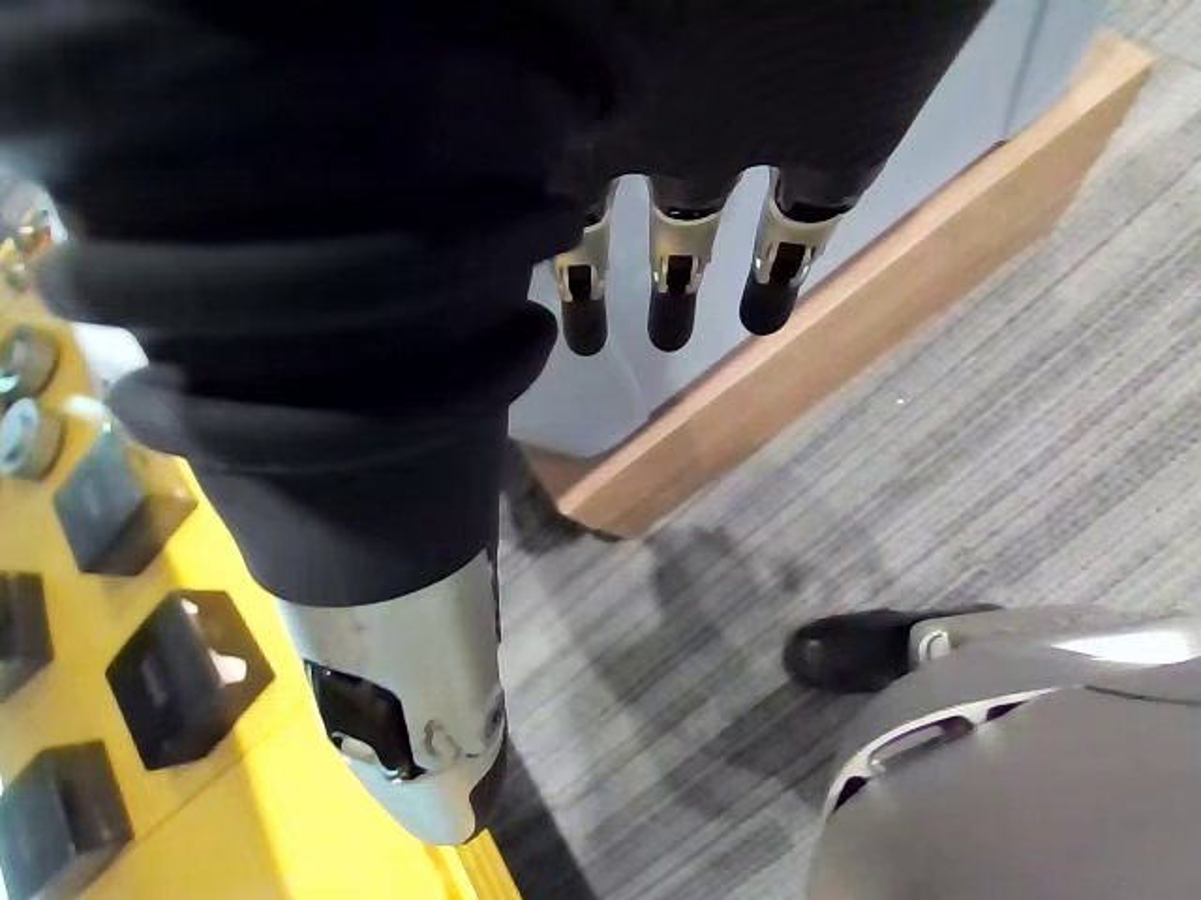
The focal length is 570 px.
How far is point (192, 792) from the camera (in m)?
0.484
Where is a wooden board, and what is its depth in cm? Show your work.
Location: (1006, 201)
Edges: (559, 509), (1138, 91)
Span in pixels = sqrt((1138 - 559)^2 + (509 - 91)^2) = 714 px
Actual span ≈ 52.0 cm
Distance = focal length * actual span / span in pixels = 570 * 52.0 / 714 = 41.5 cm
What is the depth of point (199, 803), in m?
0.480
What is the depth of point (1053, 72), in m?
0.357
